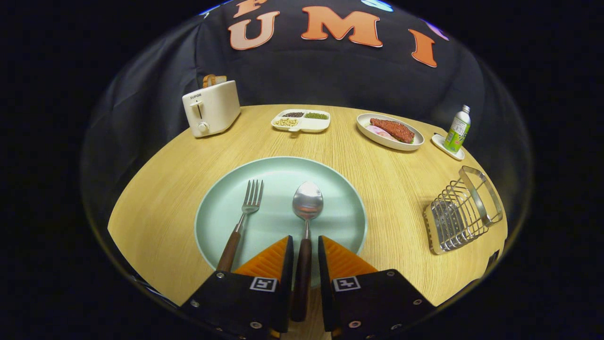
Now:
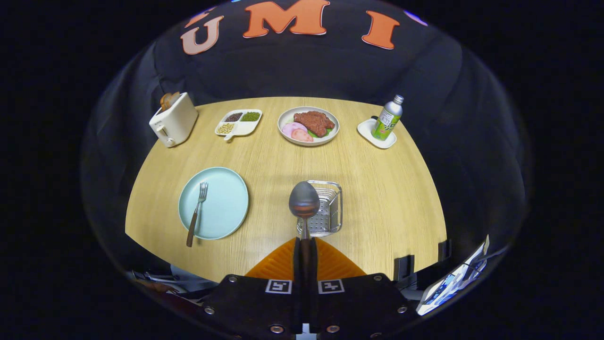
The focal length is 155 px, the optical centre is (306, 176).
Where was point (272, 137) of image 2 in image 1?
[353, 138]
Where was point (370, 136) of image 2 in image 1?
[445, 149]
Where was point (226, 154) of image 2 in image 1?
[292, 150]
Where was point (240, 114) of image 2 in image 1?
[301, 113]
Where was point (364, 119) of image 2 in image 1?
[430, 134]
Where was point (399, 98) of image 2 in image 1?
[466, 107]
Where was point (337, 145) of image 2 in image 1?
[424, 153]
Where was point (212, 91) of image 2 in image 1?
[256, 95]
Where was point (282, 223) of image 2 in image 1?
[411, 249]
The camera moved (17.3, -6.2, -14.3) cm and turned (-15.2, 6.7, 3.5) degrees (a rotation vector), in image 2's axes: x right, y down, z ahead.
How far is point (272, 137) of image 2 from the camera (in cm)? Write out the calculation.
In image 1: (353, 138)
Lens distortion: too large to triangulate
Depth by eye ~ 46.9 cm
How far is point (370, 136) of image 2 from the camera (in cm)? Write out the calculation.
In image 1: (445, 149)
Lens distortion: too large to triangulate
Depth by eye ~ 48.5 cm
